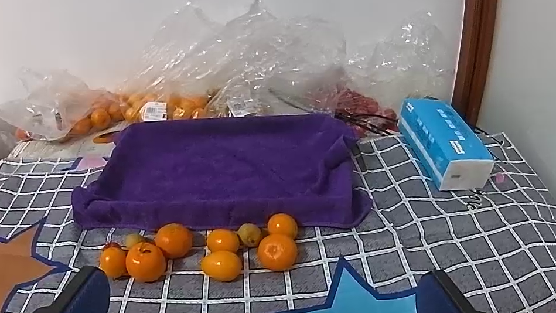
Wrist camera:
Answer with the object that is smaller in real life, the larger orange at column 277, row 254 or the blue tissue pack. The larger orange
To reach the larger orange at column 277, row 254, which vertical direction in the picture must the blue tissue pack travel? Down
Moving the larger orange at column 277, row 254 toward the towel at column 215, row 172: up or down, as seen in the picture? Up
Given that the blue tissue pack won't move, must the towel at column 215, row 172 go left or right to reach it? Right
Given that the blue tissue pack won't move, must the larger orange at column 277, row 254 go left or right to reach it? Right
